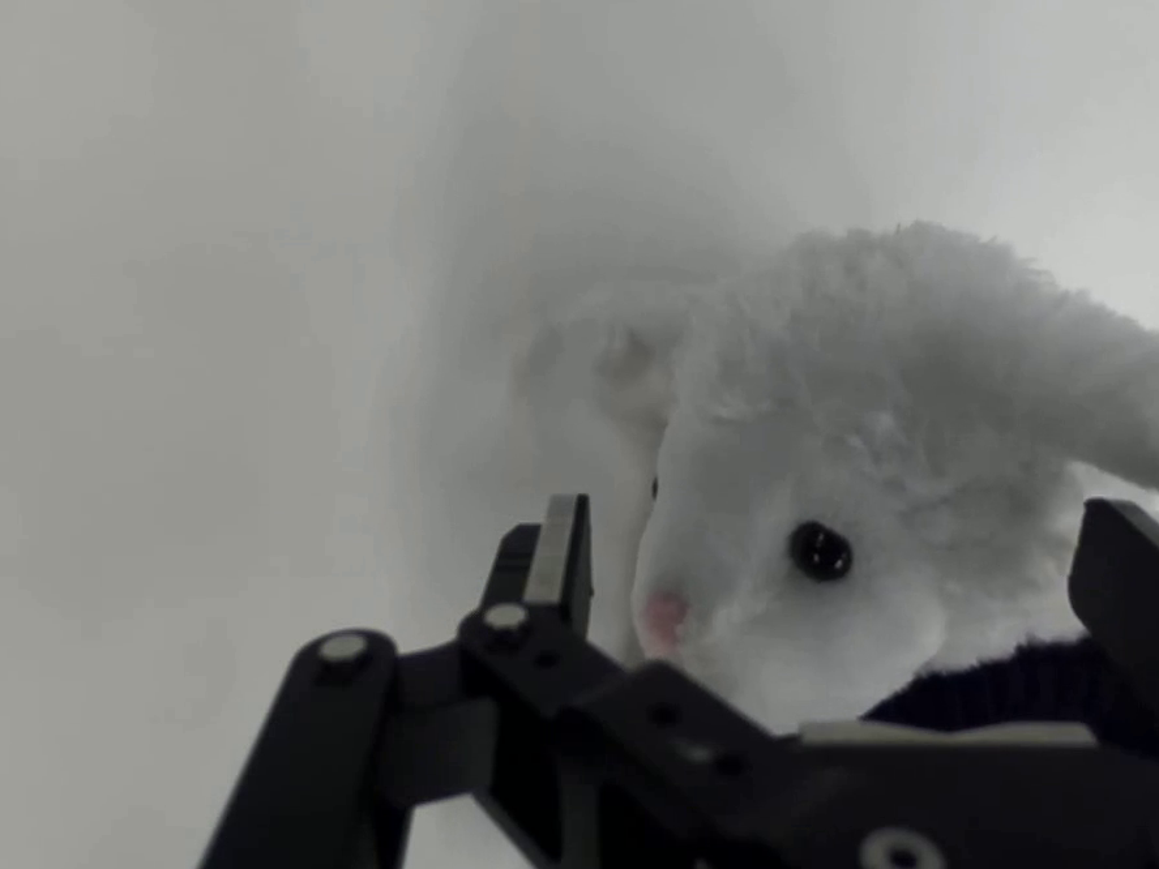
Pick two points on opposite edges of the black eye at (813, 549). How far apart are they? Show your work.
Physical span ≈ 1.3 cm
Endpoints: (789, 536), (849, 570)
Span in pixels = sqrt((849 - 789)^2 + (570 - 536)^2) = 69 px
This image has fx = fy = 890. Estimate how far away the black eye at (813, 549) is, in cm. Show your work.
Depth = focal length * physical span / span in pixels = 890 * 1.3 / 69 = 16.8 cm
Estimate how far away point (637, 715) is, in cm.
9.1
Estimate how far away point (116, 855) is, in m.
0.263
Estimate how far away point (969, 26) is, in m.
0.251
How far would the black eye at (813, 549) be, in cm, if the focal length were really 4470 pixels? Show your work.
Depth = focal length * physical span / span in pixels = 4470 * 1.3 / 69 = 84.2 cm
